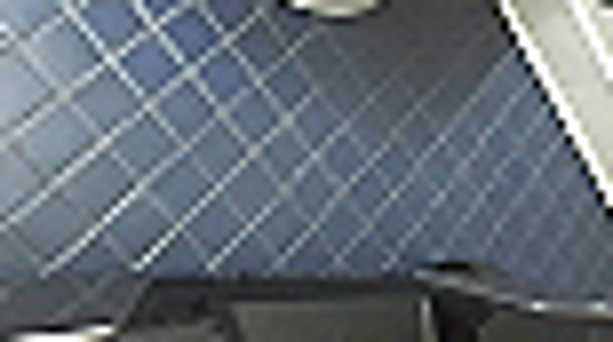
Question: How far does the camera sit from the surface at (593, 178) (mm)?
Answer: 1085 mm

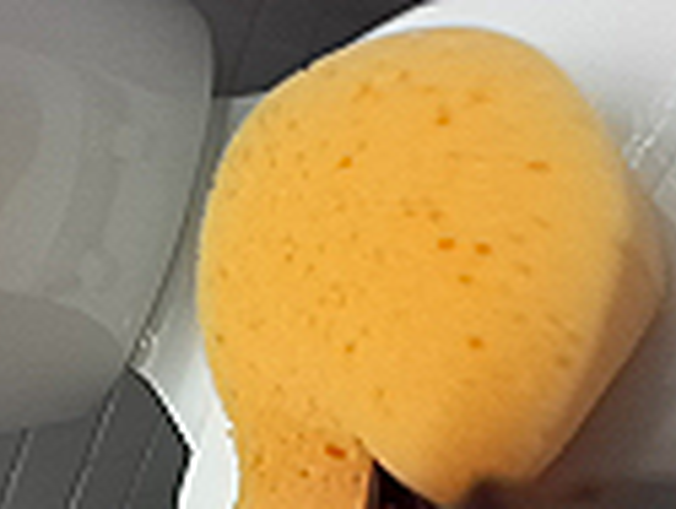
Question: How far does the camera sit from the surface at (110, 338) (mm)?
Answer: 309 mm

